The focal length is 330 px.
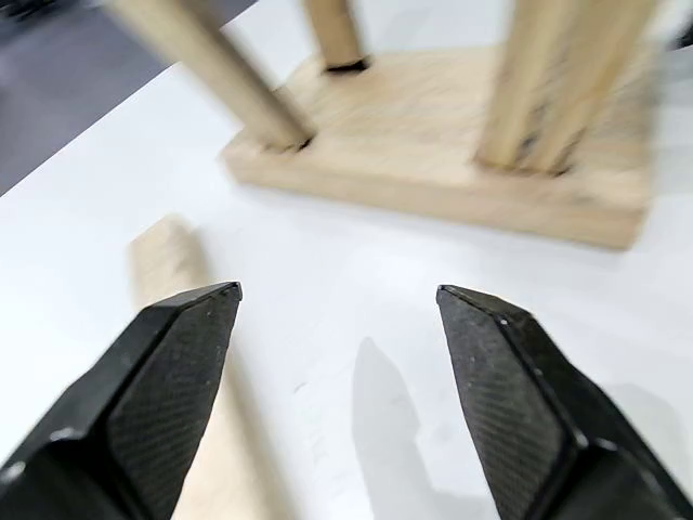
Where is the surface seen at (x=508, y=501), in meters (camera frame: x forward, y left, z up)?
(0.062, -0.031, -0.043)

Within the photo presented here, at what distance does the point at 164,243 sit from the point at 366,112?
0.150 m

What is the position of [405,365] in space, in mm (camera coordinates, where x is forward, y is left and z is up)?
(144, -26, -39)

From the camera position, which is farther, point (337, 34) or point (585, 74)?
point (337, 34)

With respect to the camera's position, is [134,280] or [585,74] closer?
[585,74]

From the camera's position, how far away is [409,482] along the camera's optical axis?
0.120 metres

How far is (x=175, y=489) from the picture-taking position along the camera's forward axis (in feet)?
0.216

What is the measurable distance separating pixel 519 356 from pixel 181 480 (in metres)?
0.072

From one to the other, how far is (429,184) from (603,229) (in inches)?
3.02

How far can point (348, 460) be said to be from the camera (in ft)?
0.421

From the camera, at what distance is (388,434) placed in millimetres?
131

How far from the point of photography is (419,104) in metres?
0.201

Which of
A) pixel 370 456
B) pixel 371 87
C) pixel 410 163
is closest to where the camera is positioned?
pixel 370 456

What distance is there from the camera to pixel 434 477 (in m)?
0.119

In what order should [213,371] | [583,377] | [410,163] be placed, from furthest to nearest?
[410,163]
[213,371]
[583,377]

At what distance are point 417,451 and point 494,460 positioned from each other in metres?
0.064

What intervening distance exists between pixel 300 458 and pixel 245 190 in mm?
184

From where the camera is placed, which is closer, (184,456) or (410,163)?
(184,456)

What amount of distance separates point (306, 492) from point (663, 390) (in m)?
0.135

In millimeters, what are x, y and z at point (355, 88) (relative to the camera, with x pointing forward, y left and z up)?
(230, -7, 132)

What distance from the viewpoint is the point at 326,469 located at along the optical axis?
0.129 m

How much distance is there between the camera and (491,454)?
0.226 feet

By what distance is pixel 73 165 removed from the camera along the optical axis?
33.7cm
